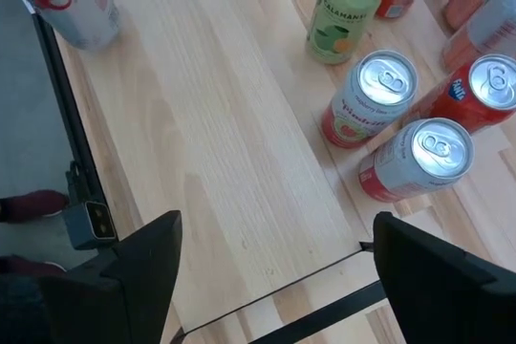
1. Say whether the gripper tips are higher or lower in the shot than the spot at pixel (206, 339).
Higher
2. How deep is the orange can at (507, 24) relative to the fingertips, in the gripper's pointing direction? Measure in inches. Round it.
10 in
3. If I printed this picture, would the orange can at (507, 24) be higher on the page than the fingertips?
Yes
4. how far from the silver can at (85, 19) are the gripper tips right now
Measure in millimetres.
300 mm
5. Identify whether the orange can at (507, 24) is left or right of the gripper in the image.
Right
